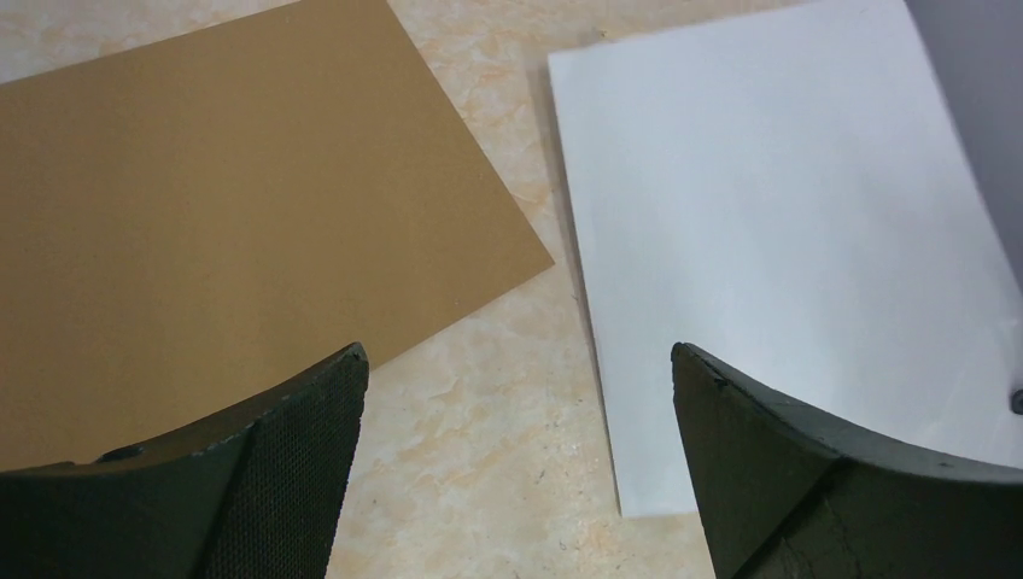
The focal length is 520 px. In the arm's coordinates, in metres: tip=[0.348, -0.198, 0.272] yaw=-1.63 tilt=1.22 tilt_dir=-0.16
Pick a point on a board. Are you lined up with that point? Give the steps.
Board: pixel (206, 206)
Spot straight below the gripper: (426, 426)
Offset right in the picture ≈ -0.170 m
Offset up in the picture ≈ 0.151 m
Picture right, in the arm's axes = (cos(yaw), sin(yaw)) = (cos(-1.63), sin(-1.63)) = (-0.059, -0.998)
Picture up, in the arm's axes = (-sin(yaw), cos(yaw)) = (0.998, -0.059)
Move = offset right * picture right + offset up * picture up = -0.170 * (-0.059, -0.998) + 0.151 * (0.998, -0.059) = (0.161, 0.161) m
Target = tip + move = (0.348, -0.198) + (0.161, 0.161) = (0.509, -0.037) m
Length of the move = sqrt(0.161^2 + 0.161^2) = 0.228 m
Lined up (within 0.02 m)? 0.228 >= 0.02, so no
